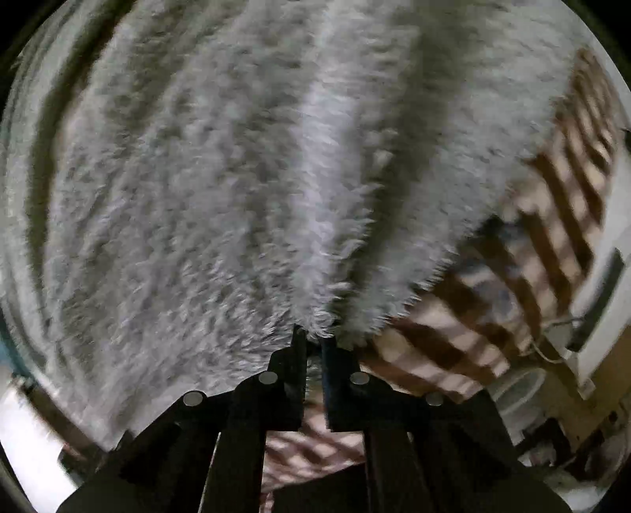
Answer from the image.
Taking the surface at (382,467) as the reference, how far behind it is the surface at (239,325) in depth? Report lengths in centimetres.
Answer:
6.2 centimetres
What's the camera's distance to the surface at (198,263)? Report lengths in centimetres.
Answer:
9.3 centimetres
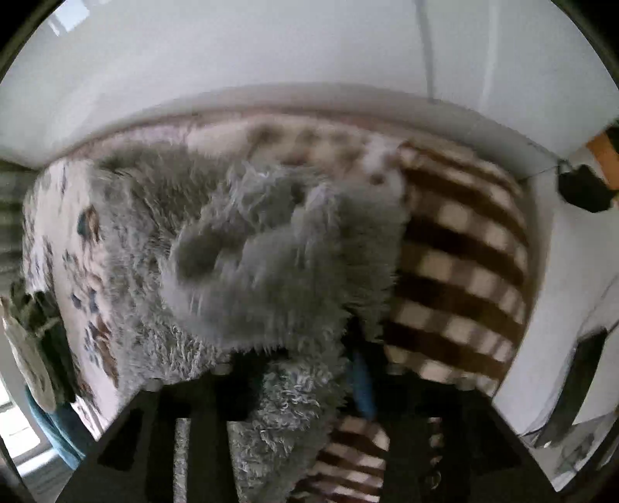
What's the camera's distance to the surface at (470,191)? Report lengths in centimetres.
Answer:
13.4 centimetres
